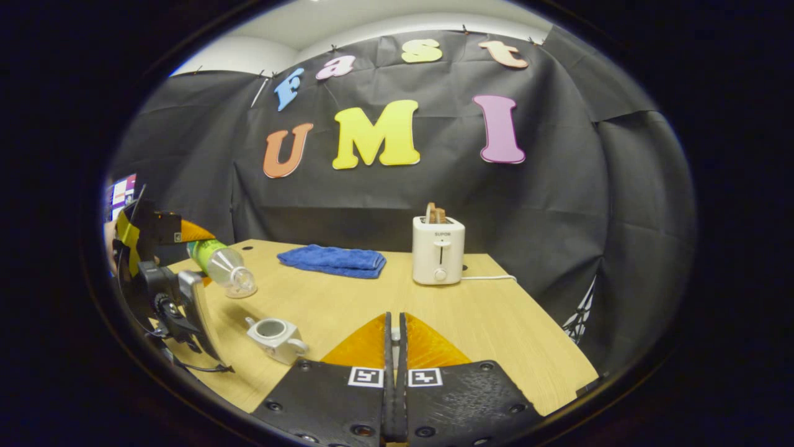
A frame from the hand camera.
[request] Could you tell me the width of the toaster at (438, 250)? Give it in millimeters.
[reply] 125 millimeters.
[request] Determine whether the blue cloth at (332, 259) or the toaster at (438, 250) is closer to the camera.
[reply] The toaster.
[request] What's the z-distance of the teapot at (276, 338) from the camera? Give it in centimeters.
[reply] 17.0 centimeters.
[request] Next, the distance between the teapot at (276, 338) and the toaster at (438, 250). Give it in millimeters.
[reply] 385 millimeters.
